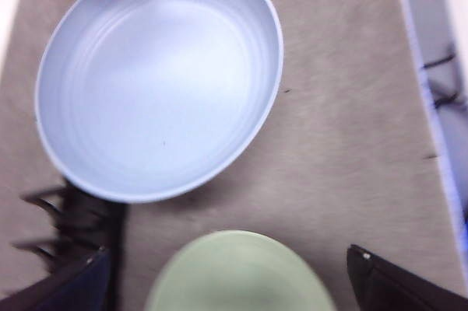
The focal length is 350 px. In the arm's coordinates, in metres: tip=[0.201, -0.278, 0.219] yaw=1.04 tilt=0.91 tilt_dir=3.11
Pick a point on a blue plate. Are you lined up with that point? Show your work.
Blue plate: pixel (157, 94)
Where the gripper would land, going straight down: (361, 302)
Offset right in the image ≈ -0.114 m
Offset up in the image ≈ 0.169 m
Image right, in the arm's axes = (cos(yaw), sin(yaw)) = (cos(1.04), sin(1.04)) = (0.506, 0.862)
Image up, in the arm's axes = (-sin(yaw), cos(yaw)) = (-0.862, 0.506)
Move = offset right × image right + offset up × image up = -0.114 × (0.506, 0.862) + 0.169 × (-0.862, 0.506) = (-0.203, -0.013) m
Target = tip + move = (0.201, -0.278) + (-0.203, -0.013) = (-0.002, -0.291) m
Distance to move = √((-0.203)² + (-0.013)²) = 0.203 m
Lined up (within 0.02 m)? 0.203 ≥ 0.02, so no
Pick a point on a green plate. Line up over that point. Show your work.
Green plate: pixel (243, 306)
Where the gripper would land, going straight down: (361, 302)
Offset right in the image ≈ -0.108 m
Offset up in the image ≈ 0.002 m
Image right, in the arm's axes = (cos(yaw), sin(yaw)) = (cos(1.04), sin(1.04)) = (0.506, 0.862)
Image up, in the arm's axes = (-sin(yaw), cos(yaw)) = (-0.862, 0.506)
Move = offset right × image right + offset up × image up = -0.108 × (0.506, 0.862) + 0.002 × (-0.862, 0.506) = (-0.056, -0.092) m
Target = tip + move = (0.201, -0.278) + (-0.056, -0.092) = (0.145, -0.370) m
Distance to move = √((-0.056)² + (-0.092)²) = 0.108 m
Lined up to begin with (within 0.02 m)? 0.108 ≥ 0.02, so no
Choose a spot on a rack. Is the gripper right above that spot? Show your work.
Rack: pixel (75, 225)
Where the gripper would land, going straight down: (361, 302)
Offset right in the image ≈ -0.323 m
Offset up in the image ≈ 0.108 m
Image right, in the arm's axes = (cos(yaw), sin(yaw)) = (cos(1.04), sin(1.04)) = (0.506, 0.862)
Image up, in the arm's axes = (-sin(yaw), cos(yaw)) = (-0.862, 0.506)
Move = offset right × image right + offset up × image up = -0.323 × (0.506, 0.862) + 0.108 × (-0.862, 0.506) = (-0.257, -0.224) m
Target = tip + move = (0.201, -0.278) + (-0.257, -0.224) = (-0.056, -0.502) m
Distance to move = √((-0.257)² + (-0.224)²) = 0.341 m
Lined up (within 0.02 m)? 0.341 ≥ 0.02, so no
